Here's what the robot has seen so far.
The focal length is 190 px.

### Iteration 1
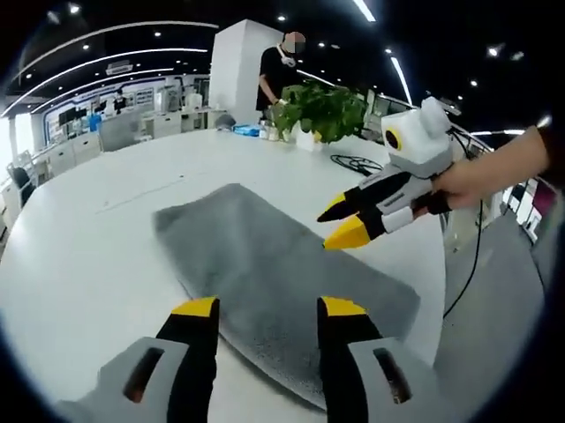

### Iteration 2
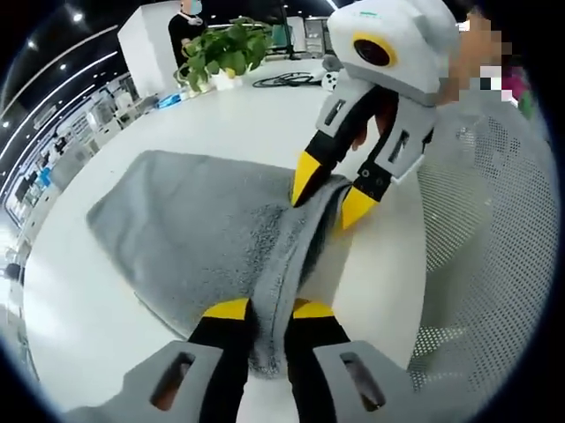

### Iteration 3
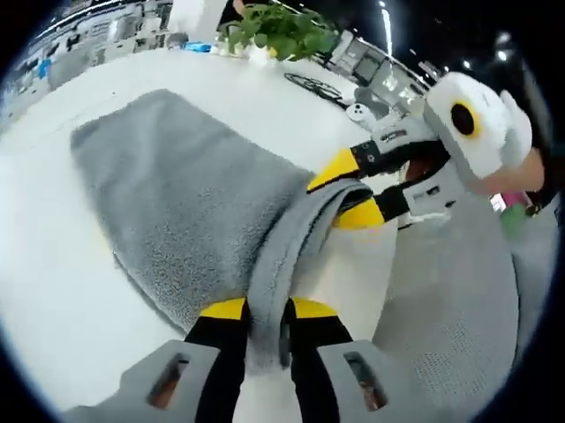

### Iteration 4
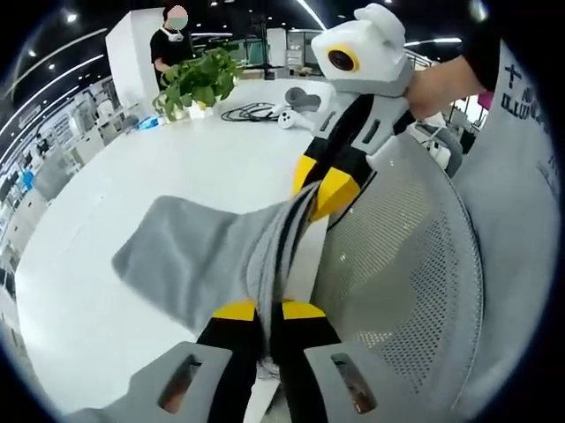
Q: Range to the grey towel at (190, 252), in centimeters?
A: 26.1cm
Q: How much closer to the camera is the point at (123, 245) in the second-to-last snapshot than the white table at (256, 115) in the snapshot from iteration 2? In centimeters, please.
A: 23.0cm
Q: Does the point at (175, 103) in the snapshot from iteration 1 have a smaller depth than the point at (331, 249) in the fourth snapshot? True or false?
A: false
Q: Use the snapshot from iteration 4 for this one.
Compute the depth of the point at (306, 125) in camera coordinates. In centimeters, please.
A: 52.2cm
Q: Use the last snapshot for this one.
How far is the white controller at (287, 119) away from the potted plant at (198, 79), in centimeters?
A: 38.1cm
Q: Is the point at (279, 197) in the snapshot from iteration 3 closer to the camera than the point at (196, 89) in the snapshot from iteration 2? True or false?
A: true
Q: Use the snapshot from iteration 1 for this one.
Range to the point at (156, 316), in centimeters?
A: 14.3cm
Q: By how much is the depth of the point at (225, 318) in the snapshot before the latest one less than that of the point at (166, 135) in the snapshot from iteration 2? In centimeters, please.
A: 29.3cm
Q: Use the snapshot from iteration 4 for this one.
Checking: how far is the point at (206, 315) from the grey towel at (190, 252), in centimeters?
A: 10.2cm
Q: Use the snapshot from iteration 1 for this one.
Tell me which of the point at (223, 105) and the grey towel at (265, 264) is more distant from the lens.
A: the point at (223, 105)
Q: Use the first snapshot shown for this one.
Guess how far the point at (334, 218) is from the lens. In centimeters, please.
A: 24.0cm
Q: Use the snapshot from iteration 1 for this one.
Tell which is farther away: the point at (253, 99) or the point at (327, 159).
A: the point at (253, 99)
